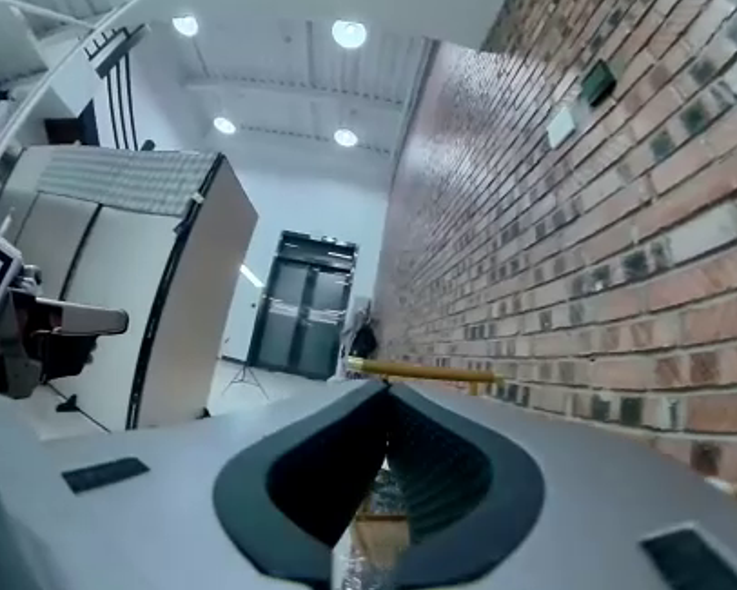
Q1. the depth at point column 636, row 300? Answer in m. Number only.
A1. 0.34

Q2. the depth at point column 193, row 313? Answer in m. Number only.
A2. 1.66

Q3. the depth at point column 340, row 118? Answer in m. Number only.
A3. 5.62

